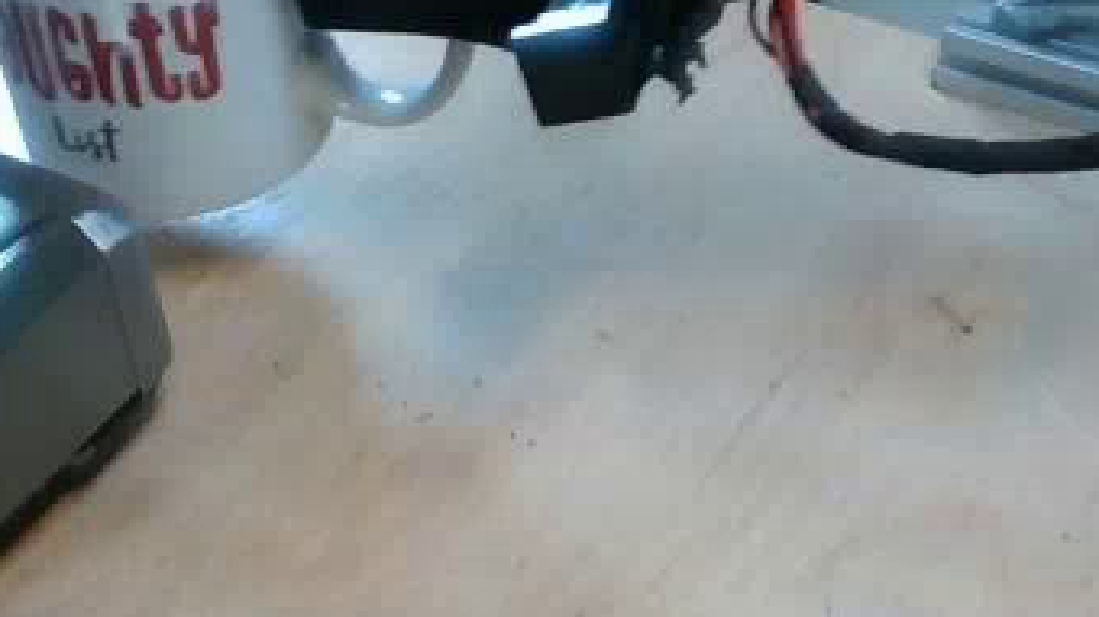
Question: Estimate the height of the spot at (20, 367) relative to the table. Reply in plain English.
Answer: Measured up from the table, the spot at (20, 367) is at 1.8 in.

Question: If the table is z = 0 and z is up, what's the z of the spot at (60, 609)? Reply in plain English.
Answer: The spot at (60, 609) is 0.0 in above the table.

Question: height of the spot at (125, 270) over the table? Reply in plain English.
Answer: Relative to the table, the height of the spot at (125, 270) is 1.8 in.

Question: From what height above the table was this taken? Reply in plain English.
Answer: The lens's height over the table is 11.3 in.

